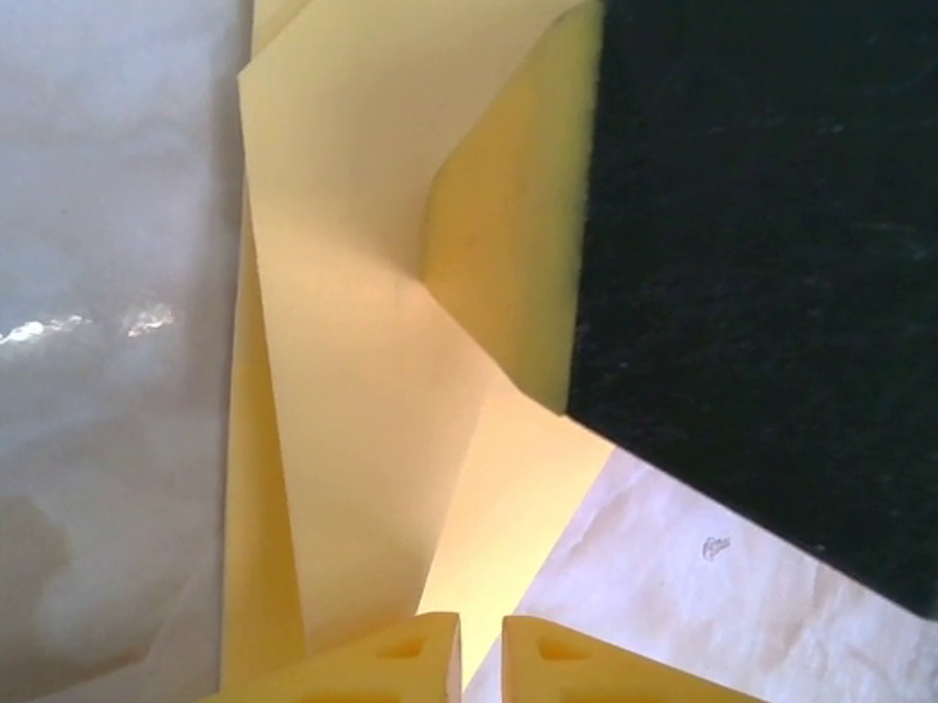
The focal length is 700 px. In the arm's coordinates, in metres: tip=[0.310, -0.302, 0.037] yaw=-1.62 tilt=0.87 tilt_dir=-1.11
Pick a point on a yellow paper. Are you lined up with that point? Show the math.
Yellow paper: at (369, 88)
Going straight down, the gripper lands at: (387, 606)
Offset right in the image ≈ -0.004 m
Offset up in the image ≈ 0.076 m
Image right, in the arm's axes = (cos(yaw), sin(yaw)) = (cos(-1.62), sin(-1.62)) = (-0.049, -0.999)
Image up, in the arm's axes = (-sin(yaw), cos(yaw)) = (0.999, -0.049)
Move = offset right · image right + offset up · image up = -0.004 · (-0.049, -0.999) + 0.076 · (0.999, -0.049) = (0.076, 0.000) m
Goal = tip + move = (0.310, -0.302) + (0.076, 0.000) = (0.386, -0.302) m
Length of the move = √(0.076² + 0.000²) = 0.076 m
Lined up (within 0.02 m)? 0.076 ≥ 0.02, so no
